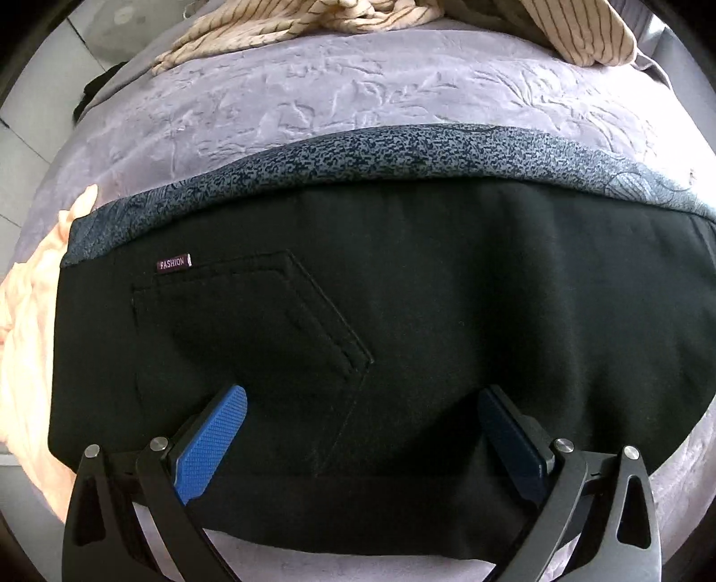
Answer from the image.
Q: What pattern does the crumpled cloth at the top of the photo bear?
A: Thin dark stripes
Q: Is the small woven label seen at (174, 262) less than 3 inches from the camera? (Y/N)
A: N
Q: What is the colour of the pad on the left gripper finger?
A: Bright blue
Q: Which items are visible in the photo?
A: A folded garment with a pocket and a small label, other pieces of cloth, a bedspread-like covering, a tiled floor and two gripper fingers are visible.
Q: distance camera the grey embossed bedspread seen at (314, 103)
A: Approx. 5.3 inches
